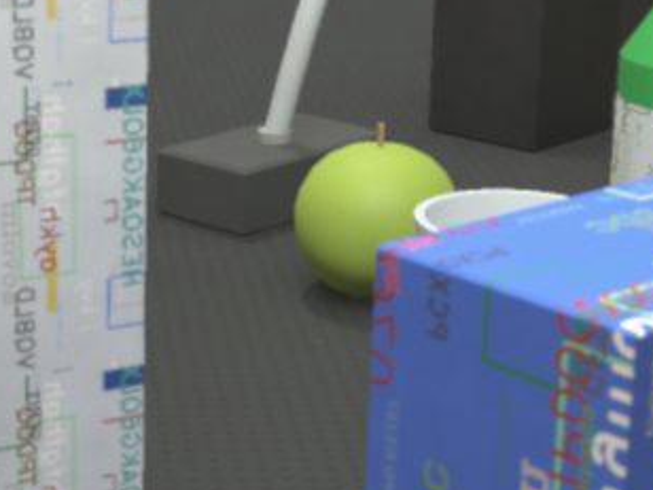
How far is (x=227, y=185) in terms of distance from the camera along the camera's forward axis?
0.931 metres

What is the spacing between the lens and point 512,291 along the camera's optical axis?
0.348m

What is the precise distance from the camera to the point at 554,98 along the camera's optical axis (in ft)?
3.635

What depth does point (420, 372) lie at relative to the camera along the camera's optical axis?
0.368 m

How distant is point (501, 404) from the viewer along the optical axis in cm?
35.5

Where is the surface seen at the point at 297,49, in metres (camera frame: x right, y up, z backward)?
(-0.014, 0.096, -0.949)

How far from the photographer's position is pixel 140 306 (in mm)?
504

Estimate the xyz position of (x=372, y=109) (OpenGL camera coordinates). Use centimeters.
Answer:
(2.8, 8.4, -119.7)

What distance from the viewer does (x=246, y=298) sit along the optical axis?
849 mm

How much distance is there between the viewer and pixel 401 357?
37.1 centimetres

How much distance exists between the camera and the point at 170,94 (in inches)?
47.97
